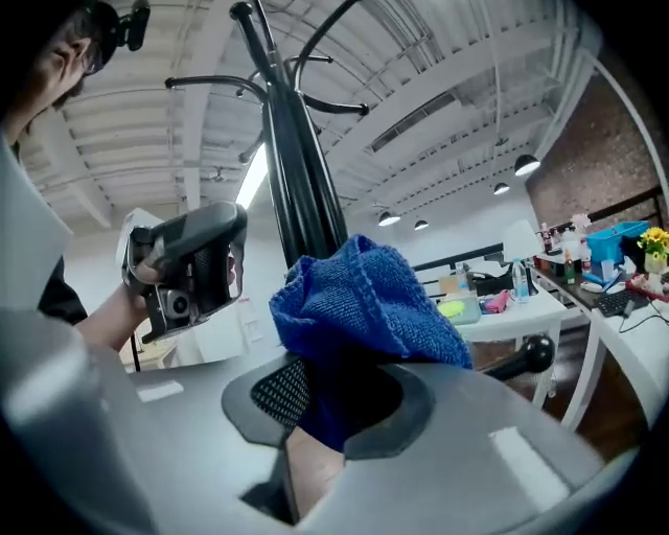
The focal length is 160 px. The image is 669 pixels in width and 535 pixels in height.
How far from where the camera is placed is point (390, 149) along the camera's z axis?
6.601 ft

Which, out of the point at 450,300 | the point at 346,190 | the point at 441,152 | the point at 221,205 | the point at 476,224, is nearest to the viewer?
the point at 221,205

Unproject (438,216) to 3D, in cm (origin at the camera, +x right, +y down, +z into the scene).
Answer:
(402.8, -180.5, 520.2)

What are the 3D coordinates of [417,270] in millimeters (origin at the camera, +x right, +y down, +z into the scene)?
(1100, 76, 1892)

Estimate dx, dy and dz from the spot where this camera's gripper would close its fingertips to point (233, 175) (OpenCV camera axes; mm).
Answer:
(-1588, -1496, 1995)

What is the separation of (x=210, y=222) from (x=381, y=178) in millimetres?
4064

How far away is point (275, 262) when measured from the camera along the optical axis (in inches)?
123.97

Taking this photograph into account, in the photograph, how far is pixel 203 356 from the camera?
6.223 ft

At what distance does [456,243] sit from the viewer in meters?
4.943

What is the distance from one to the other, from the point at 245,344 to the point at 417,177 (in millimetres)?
4813

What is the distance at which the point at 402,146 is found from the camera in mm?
1952

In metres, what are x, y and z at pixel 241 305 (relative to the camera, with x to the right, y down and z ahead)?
(-1.522, 0.698, 2.398)

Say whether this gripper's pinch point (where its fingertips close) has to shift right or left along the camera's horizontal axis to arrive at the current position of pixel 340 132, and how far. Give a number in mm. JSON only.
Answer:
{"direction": "right", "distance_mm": 118}

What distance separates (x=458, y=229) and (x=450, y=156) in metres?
3.374

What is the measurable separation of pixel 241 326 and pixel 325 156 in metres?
3.158

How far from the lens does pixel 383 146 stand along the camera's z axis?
1941mm

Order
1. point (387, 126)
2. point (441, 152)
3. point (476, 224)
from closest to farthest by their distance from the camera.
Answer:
point (387, 126) → point (441, 152) → point (476, 224)

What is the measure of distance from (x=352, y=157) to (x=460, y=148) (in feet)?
7.708

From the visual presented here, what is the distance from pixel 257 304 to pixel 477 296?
3.044 metres

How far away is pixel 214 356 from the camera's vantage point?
2008 mm

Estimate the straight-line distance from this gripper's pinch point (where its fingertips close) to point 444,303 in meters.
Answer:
0.913

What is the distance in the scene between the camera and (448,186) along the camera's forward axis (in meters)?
4.176

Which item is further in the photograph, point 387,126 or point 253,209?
point 253,209

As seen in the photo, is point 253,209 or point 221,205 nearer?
point 221,205

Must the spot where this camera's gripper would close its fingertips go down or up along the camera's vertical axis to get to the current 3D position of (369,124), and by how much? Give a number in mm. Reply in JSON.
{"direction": "up", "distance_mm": 1896}

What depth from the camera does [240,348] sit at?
7.443 ft

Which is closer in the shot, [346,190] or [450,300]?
[450,300]
